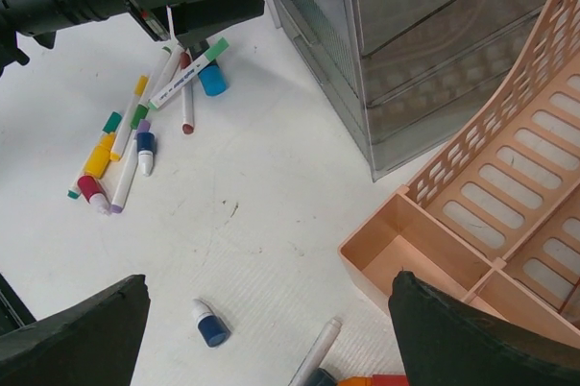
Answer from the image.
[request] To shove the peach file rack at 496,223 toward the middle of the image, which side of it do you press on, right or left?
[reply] right
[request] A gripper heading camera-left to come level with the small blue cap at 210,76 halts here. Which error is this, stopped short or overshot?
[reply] stopped short
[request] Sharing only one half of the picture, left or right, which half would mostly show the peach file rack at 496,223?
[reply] right
